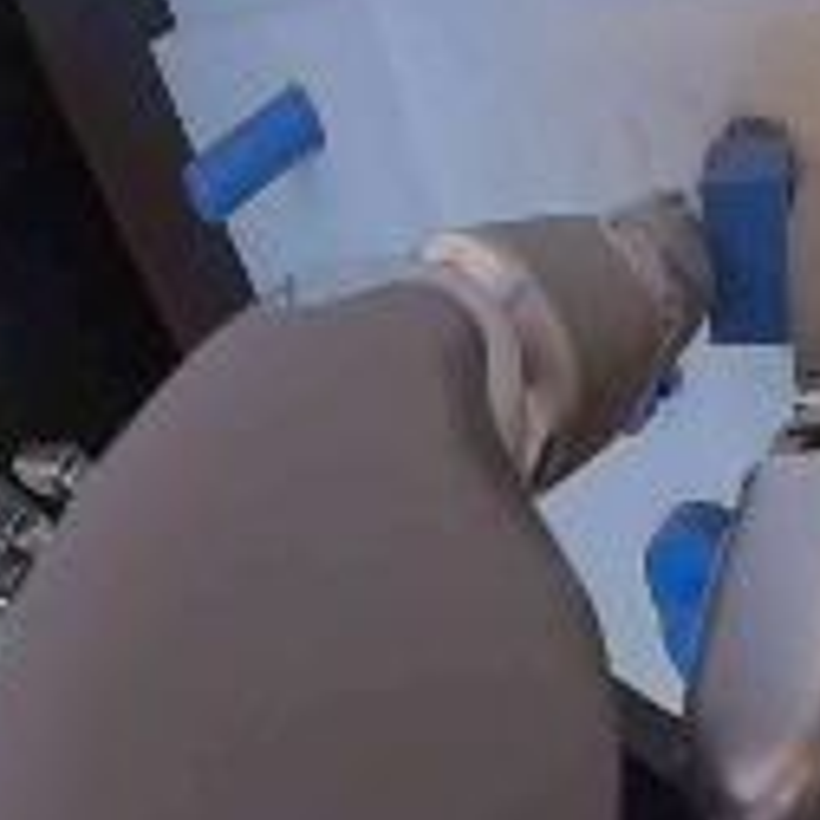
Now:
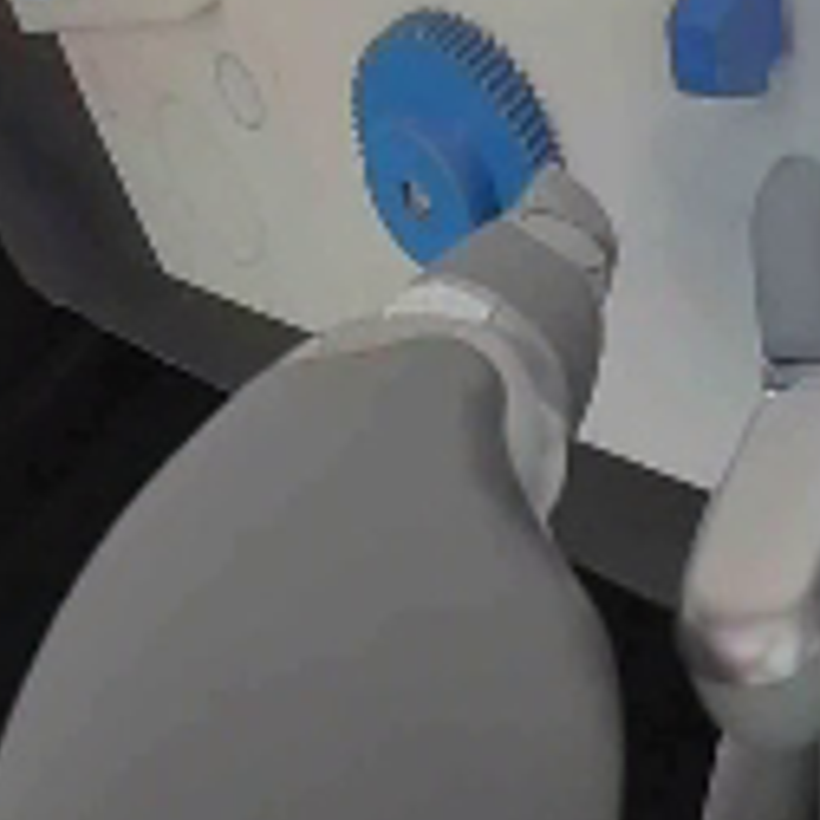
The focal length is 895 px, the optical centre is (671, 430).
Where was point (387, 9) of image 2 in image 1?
[679, 485]
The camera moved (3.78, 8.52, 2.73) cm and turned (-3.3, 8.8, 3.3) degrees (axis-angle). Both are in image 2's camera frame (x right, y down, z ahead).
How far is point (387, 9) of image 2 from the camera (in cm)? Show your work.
In image 1: (679, 485)
Lens distortion: too large to triangulate
Depth by eye ~ 21.3 cm
